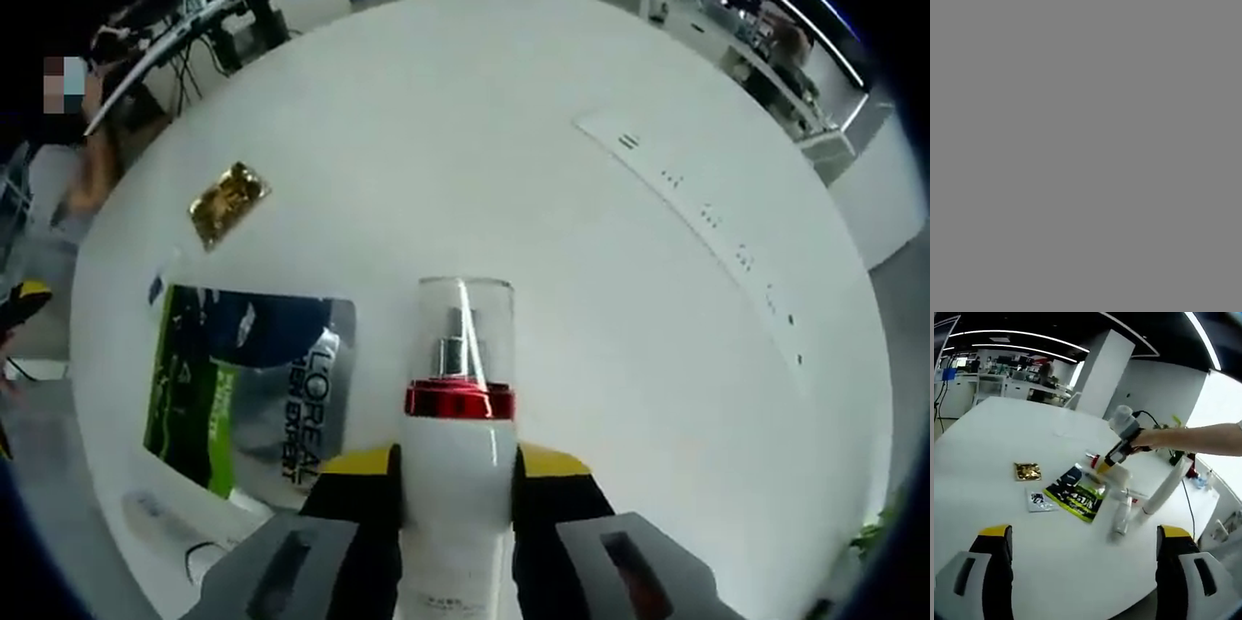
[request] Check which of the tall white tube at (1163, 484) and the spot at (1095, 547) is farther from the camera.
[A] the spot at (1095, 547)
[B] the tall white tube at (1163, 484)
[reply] [B] the tall white tube at (1163, 484)
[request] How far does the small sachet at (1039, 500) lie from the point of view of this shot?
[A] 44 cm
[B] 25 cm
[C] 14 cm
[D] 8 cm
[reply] [B] 25 cm
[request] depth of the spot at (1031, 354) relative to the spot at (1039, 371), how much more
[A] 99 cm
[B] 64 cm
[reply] [B] 64 cm
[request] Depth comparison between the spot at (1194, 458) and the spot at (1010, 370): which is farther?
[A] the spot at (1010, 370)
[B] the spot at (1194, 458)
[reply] [A] the spot at (1010, 370)
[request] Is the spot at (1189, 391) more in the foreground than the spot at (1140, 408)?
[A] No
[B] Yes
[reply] [B] Yes
